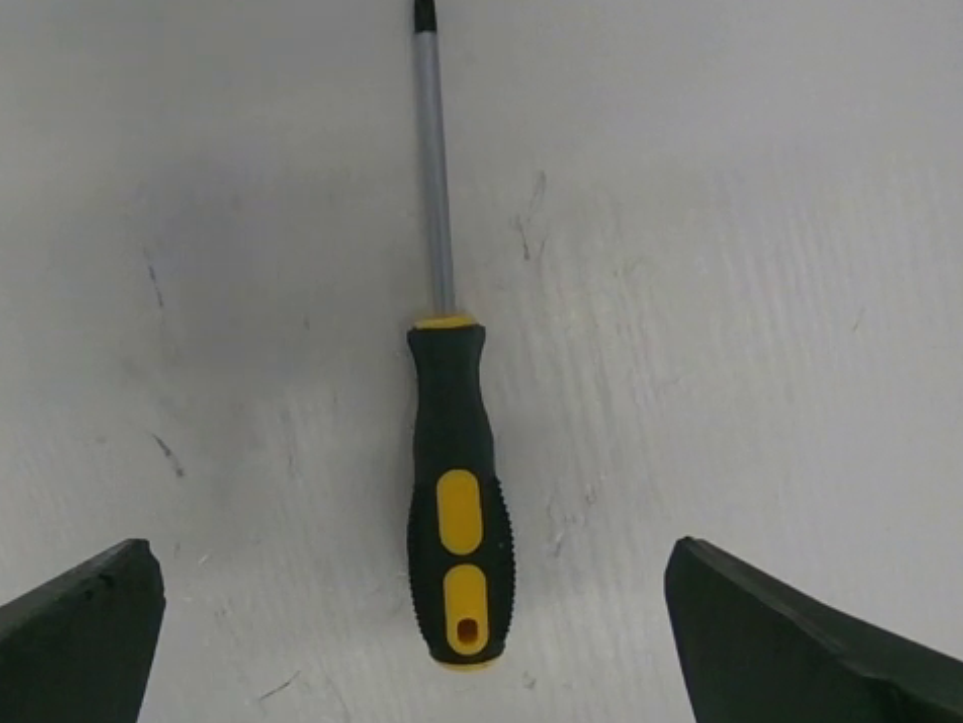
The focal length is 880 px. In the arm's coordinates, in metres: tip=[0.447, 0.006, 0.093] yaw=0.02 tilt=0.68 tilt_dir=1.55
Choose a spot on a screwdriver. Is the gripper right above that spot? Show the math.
Screwdriver: at (462, 525)
Where the gripper would land: (411, 479)
Offset right in the image ≈ 0.012 m
Offset up in the image ≈ -0.010 m
Image right, in the arm's axes = (cos(yaw), sin(yaw)) = (cos(0.02), sin(0.02)) = (1.000, 0.020)
Image up, in the arm's axes = (-sin(yaw), cos(yaw)) = (-0.020, 1.000)
Move = offset right · image right + offset up · image up = 0.012 · (1.000, 0.020) + (-0.010) · (-0.020, 1.000) = (0.012, -0.010) m
New position = tip + move = (0.447, 0.006) + (0.012, -0.010) = (0.459, -0.004) m
Distance to move = √(0.012² + (-0.010)²) = 0.016 m
Lined up (within 0.02 m)? 0.016 < 0.02, so yes
